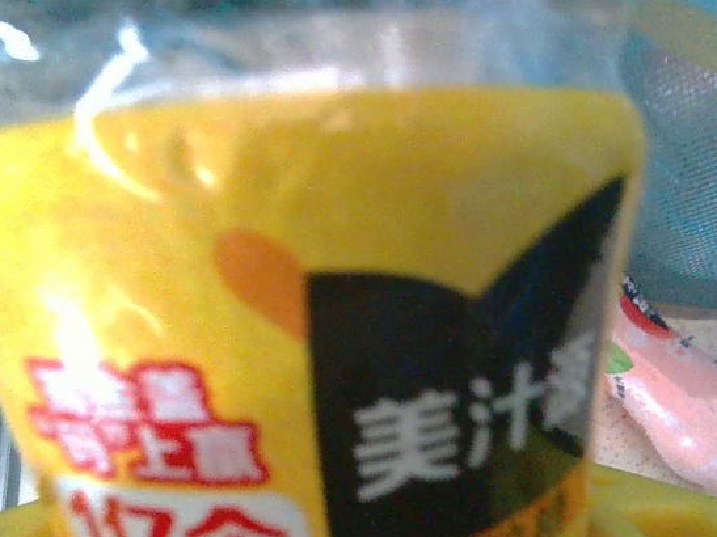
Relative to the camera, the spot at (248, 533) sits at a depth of 45 mm.
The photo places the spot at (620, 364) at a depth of 279 mm.
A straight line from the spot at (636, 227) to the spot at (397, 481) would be 295 mm long.
